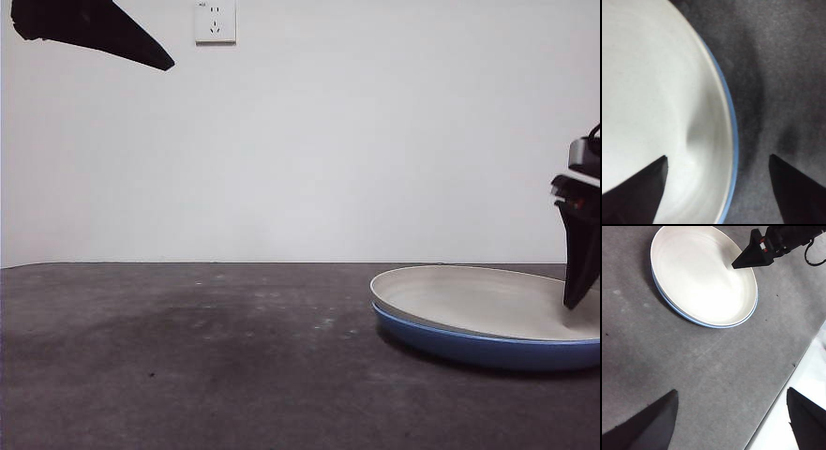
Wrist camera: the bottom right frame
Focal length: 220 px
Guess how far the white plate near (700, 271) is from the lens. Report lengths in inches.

About 16.8 inches.

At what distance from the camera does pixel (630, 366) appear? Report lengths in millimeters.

Maybe 314 millimeters.

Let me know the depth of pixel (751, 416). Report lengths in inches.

Depth: 14.1 inches.

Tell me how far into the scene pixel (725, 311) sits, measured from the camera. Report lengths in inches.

Roughly 16.3 inches from the viewpoint.

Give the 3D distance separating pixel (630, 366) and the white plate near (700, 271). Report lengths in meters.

They're about 0.216 meters apart.

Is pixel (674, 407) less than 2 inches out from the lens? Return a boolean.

false

